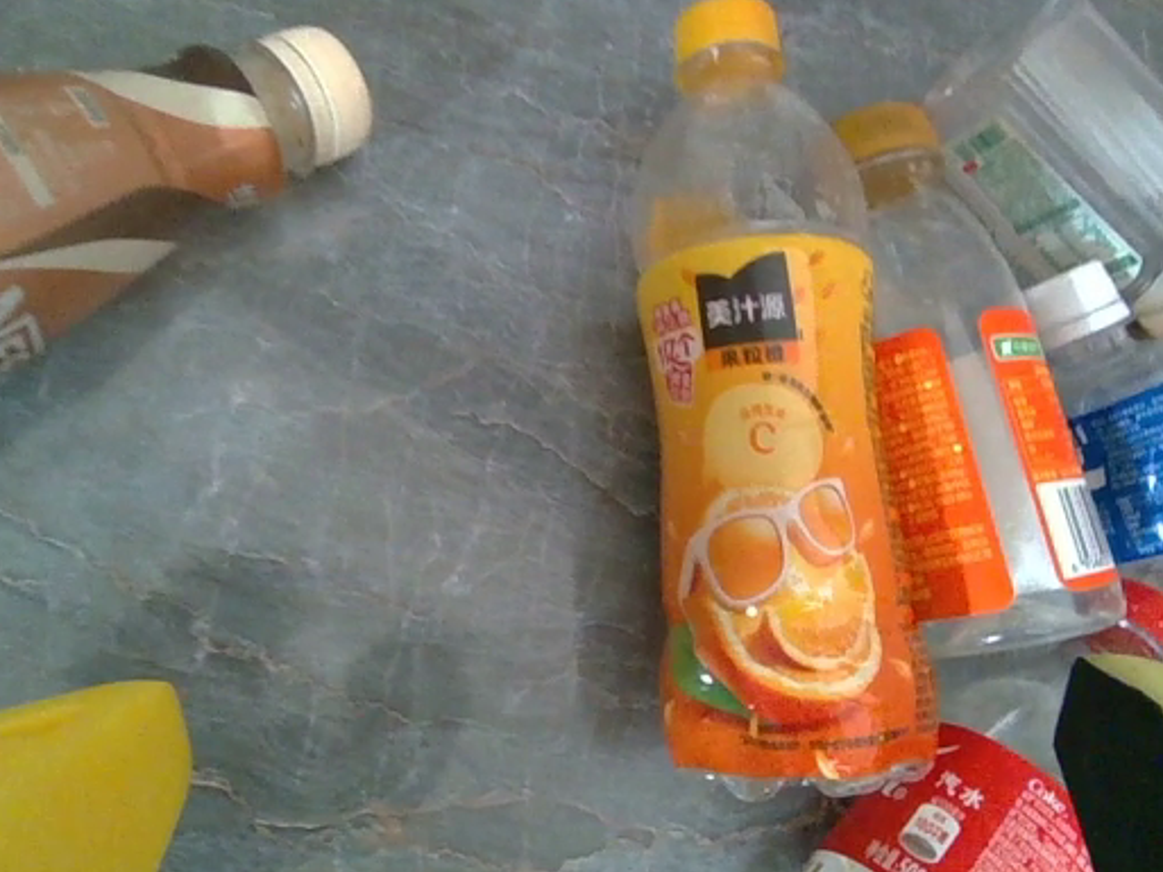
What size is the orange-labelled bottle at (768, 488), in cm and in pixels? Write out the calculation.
Actual span ≈ 19.9 cm
Edge pixels: (699, 4), (810, 782)
Apparent span = √((810 − 699)² + (782 − 4)²) = 786 px
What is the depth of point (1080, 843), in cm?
20.3
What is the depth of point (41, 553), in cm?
19.1
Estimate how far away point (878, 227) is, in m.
0.256
